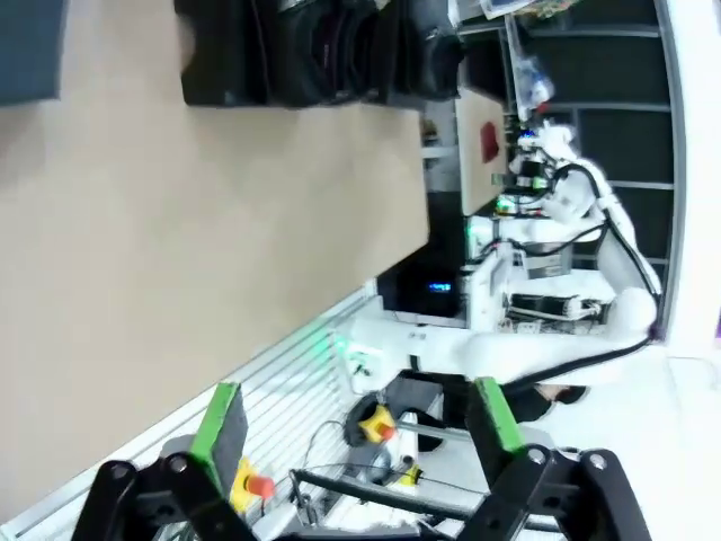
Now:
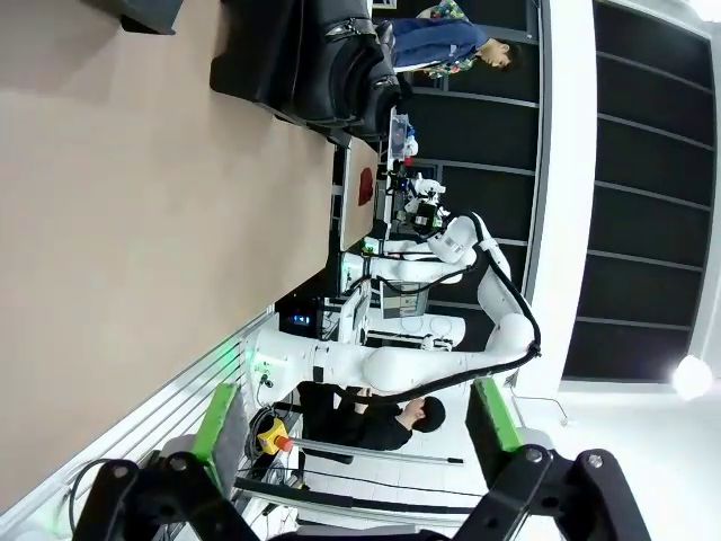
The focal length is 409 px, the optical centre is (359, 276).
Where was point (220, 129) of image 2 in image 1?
[212, 141]
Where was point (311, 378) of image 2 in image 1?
[409, 366]
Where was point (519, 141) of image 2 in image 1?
[650, 75]
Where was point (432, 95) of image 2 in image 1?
[549, 36]
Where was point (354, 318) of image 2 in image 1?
[491, 284]
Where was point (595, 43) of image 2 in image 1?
out of view
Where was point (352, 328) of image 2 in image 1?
[488, 295]
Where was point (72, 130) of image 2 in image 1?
[15, 208]
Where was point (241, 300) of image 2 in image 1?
[287, 305]
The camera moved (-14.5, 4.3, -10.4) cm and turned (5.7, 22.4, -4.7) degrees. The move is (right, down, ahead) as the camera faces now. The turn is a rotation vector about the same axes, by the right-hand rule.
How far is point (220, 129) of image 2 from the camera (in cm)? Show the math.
In image 1: (212, 141)
Lens distortion: too large to triangulate
Estimated depth: about 45.8 cm
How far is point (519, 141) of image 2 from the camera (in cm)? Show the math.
In image 1: (650, 75)
Lens distortion: too large to triangulate
Estimated depth: about 441.7 cm
